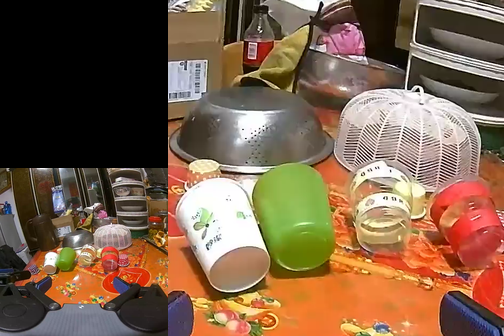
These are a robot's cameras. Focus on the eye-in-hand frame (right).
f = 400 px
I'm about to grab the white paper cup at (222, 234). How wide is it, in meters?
0.056
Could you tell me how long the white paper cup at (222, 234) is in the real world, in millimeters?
98
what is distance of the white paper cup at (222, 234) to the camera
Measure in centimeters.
29.1
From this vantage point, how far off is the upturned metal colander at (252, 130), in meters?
0.517
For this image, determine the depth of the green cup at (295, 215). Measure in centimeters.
32.5
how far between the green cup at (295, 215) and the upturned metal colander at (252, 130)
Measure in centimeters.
22.9
